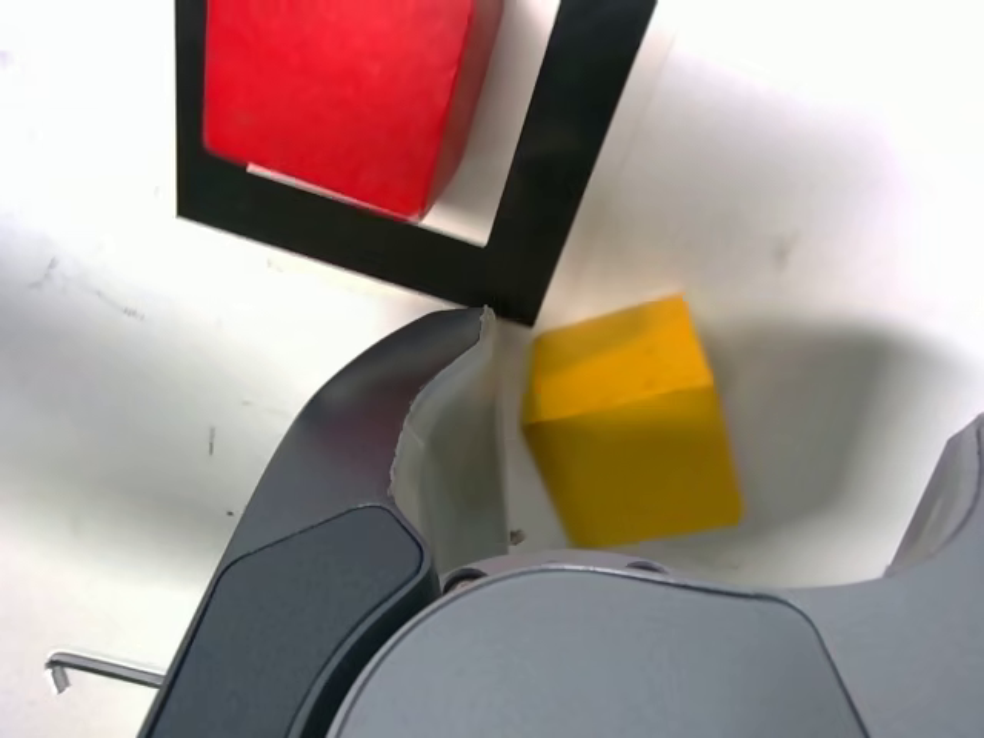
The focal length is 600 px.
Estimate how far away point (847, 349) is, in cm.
14.9
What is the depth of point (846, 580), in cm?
19.0
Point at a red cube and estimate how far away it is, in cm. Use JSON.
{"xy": [340, 93], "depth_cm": 9.5}
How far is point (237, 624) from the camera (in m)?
0.065
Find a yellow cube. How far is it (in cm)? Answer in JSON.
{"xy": [631, 423], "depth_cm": 12.4}
